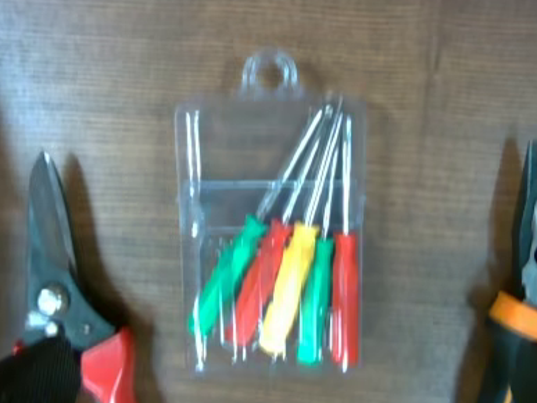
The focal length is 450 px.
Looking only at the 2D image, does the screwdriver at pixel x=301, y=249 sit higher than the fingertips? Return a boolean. true
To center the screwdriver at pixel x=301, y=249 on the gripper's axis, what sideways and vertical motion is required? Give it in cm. 0.2 centimeters to the right, then 2.2 centimeters down
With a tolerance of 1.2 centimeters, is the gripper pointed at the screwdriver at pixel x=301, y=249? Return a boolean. false
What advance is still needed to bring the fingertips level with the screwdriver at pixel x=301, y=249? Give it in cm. 8.1 centimeters
